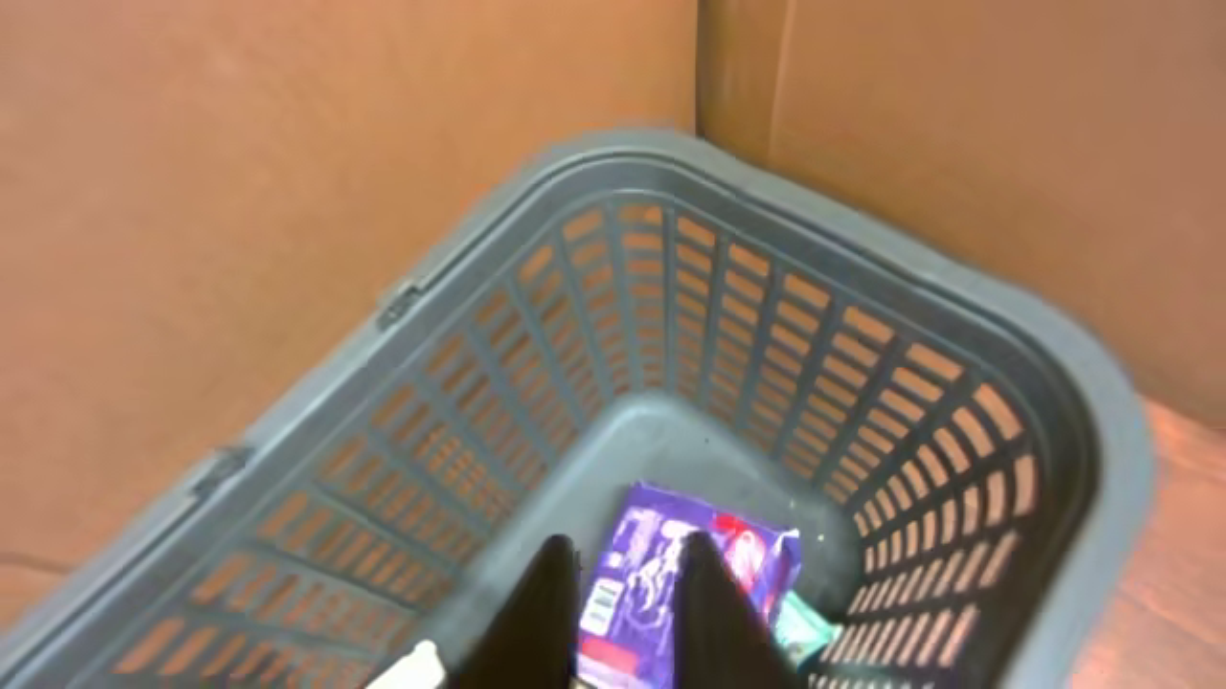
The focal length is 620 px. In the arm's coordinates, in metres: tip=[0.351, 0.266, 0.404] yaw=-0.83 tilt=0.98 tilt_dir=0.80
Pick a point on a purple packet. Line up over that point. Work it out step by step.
Purple packet: pixel (642, 584)
Going straight down, the gripper lands at: (656, 669)
Offset right in the image ≈ -0.009 m
Offset up in the image ≈ 0.050 m
Image right, in the arm's axes = (cos(yaw), sin(yaw)) = (cos(-0.83), sin(-0.83)) = (0.675, -0.738)
Image up, in the arm's axes = (-sin(yaw), cos(yaw)) = (0.738, 0.675)
Move = offset right × image right + offset up × image up = -0.009 × (0.675, -0.738) + 0.050 × (0.738, 0.675) = (0.031, 0.040) m
Target = tip + move = (0.351, 0.266) + (0.031, 0.040) = (0.382, 0.306) m
Distance to move = √(0.031² + 0.040²) = 0.051 m
Lined up before moving (within 0.02 m)? 0.051 ≥ 0.02, so no
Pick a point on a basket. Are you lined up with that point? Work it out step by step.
Basket: pixel (1073, 383)
Going straight down, the gripper lands at: (656, 669)
Offset right in the image ≈ 0.168 m
Offset up in the image ≈ 0.092 m
Image right, in the arm's axes = (cos(yaw), sin(yaw)) = (cos(-0.83), sin(-0.83)) = (0.675, -0.738)
Image up, in the arm's axes = (-sin(yaw), cos(yaw)) = (0.738, 0.675)
Move = offset right × image right + offset up × image up = 0.168 × (0.675, -0.738) + 0.092 × (0.738, 0.675) = (0.181, -0.062) m
Target = tip + move = (0.351, 0.266) + (0.181, -0.062) = (0.532, 0.204) m
Distance to move = √(0.181² + (-0.062)²) = 0.191 m
Lined up (within 0.02 m)? 0.191 ≥ 0.02, so no
